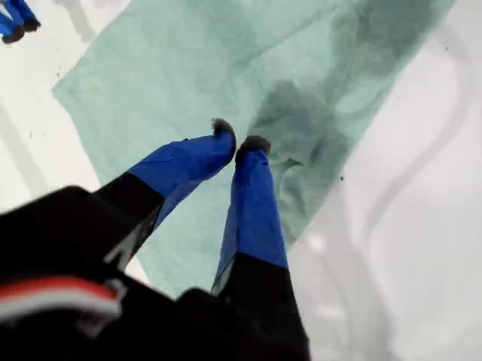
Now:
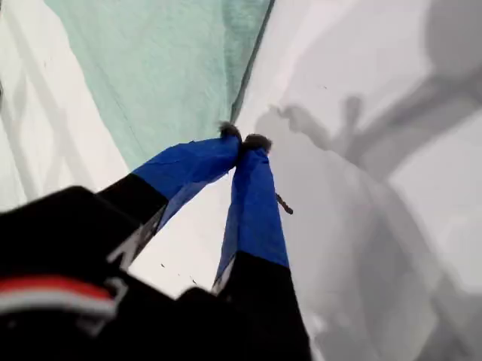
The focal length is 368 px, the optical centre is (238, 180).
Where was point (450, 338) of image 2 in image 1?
out of view
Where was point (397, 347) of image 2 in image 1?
out of view
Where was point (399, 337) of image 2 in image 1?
out of view
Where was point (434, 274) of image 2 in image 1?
out of view
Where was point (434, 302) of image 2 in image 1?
out of view
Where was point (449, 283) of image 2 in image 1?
out of view
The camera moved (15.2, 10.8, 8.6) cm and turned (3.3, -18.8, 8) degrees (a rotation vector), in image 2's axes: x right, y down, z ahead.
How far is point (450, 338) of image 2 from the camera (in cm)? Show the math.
In image 1: out of view, so can't triangulate
Depth by eye ~ 14.5 cm
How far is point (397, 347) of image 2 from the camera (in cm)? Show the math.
In image 1: out of view, so can't triangulate
Depth by eye ~ 16.0 cm
